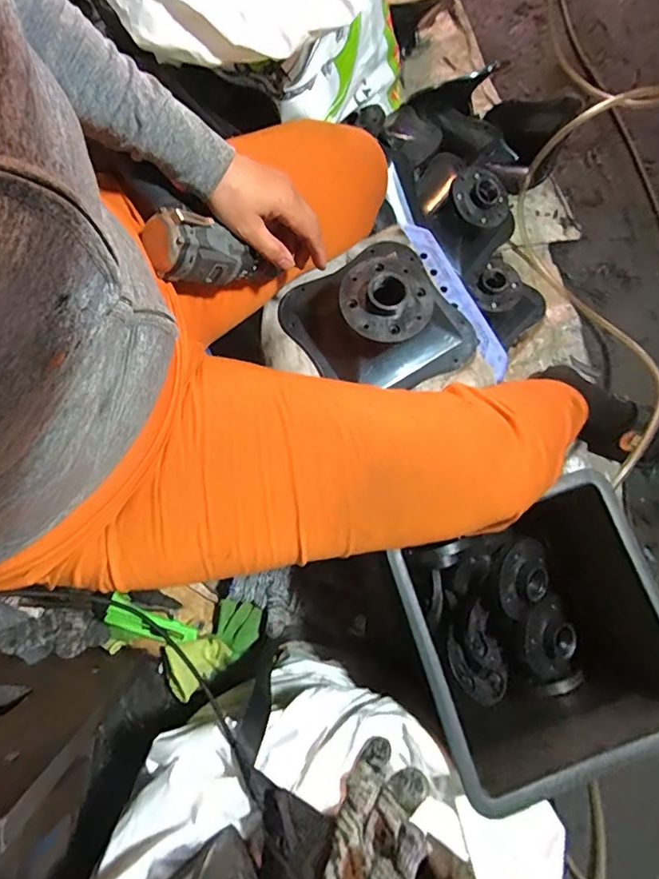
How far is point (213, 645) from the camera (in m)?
0.664
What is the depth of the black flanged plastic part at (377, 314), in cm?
54.3
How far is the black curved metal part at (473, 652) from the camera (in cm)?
61.2
